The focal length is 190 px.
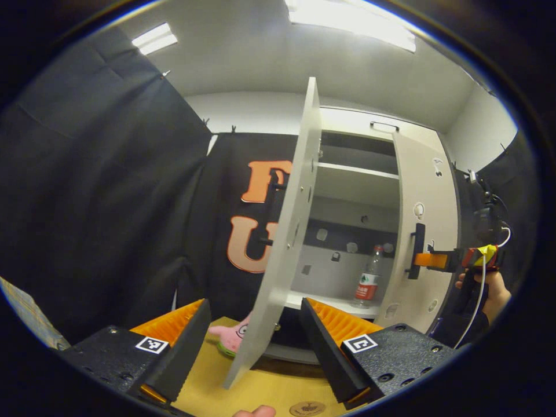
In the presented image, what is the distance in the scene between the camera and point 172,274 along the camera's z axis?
28.25 inches

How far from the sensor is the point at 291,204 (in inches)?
9.48

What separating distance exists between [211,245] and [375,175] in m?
0.850

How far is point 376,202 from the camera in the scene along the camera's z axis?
66.9 centimetres

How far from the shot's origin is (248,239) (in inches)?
36.29

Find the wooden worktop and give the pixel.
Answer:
(267,388)

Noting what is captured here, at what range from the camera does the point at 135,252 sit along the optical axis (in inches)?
21.44

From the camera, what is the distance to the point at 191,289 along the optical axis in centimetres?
81.5

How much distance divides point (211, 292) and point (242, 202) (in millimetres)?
614

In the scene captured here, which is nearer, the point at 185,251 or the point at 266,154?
the point at 185,251

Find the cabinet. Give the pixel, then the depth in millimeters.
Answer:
(351, 191), 644 millimeters

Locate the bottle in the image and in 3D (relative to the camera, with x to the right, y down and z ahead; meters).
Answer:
[368,278], at (0.271, 0.226, 0.460)

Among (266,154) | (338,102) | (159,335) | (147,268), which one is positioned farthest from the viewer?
(338,102)

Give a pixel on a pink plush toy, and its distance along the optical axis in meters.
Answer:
(229, 336), 0.487 meters

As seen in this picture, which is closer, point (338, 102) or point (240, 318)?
point (240, 318)

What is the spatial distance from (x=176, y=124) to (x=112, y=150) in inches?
16.50

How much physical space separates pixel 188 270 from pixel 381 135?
1.092 meters

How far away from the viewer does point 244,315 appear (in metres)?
0.861

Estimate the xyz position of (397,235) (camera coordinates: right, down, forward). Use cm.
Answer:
(50.1, 12.2, 65.1)

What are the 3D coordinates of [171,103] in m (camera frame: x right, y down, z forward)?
(-0.505, -0.602, 0.665)

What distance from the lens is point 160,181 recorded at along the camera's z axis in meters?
0.680
